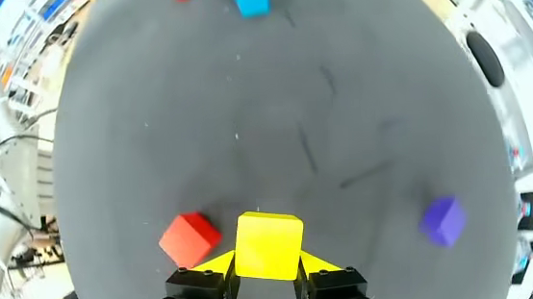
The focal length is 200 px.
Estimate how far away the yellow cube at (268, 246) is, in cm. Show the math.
Real size ≈ 3.1 cm
Edge pixels: (235, 243), (300, 249)
Apparent size = √((300 − 235)² + (249 − 243)²) = 65 px
Distance from the camera = focal length × real size ÷ apparent size = 200 × 3.1 ÷ 65 = 9.5 cm
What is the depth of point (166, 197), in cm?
15.5
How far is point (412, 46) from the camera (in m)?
0.164
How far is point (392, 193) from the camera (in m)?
0.149
